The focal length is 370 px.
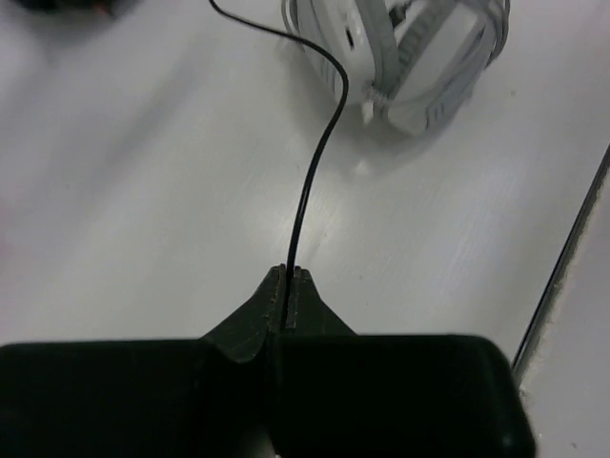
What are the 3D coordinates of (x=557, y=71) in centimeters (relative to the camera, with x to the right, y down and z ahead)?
(24.9, -15.8, 37.0)

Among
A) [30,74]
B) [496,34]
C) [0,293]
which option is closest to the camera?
[496,34]

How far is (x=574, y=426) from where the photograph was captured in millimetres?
310

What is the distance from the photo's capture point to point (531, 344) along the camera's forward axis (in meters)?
0.32

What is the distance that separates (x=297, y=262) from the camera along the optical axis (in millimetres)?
331

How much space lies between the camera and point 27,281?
0.32 metres

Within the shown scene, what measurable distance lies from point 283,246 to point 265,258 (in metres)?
0.02

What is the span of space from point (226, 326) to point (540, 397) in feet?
1.10

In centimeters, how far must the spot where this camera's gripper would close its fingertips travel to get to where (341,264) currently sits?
18.6

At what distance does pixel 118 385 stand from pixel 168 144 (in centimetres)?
34.6

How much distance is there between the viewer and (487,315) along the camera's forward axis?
0.33 metres

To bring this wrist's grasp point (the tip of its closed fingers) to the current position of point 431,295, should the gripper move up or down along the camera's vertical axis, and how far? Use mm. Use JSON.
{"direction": "down", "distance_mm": 40}

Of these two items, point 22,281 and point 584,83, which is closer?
point 22,281

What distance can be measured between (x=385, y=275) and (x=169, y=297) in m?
0.19

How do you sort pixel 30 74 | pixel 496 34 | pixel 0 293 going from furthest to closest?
1. pixel 30 74
2. pixel 0 293
3. pixel 496 34

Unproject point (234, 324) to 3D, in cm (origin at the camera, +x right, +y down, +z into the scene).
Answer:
(-1.7, 2.3, 8.8)

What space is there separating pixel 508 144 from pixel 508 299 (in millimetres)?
146

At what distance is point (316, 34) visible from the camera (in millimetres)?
282

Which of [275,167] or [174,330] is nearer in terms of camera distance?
[174,330]

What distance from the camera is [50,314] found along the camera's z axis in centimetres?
31.7

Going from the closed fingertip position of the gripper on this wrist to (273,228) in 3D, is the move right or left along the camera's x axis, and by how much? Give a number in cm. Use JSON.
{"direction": "left", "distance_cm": 2.5}

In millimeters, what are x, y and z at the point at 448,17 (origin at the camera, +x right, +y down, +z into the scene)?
(105, -158, 277)

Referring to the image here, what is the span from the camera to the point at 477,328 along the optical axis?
0.33 meters

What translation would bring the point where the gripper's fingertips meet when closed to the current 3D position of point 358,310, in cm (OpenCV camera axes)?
(5.0, 5.2, 17.6)

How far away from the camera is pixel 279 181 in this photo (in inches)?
13.46

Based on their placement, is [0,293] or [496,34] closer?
[496,34]

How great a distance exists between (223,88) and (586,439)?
0.44 meters
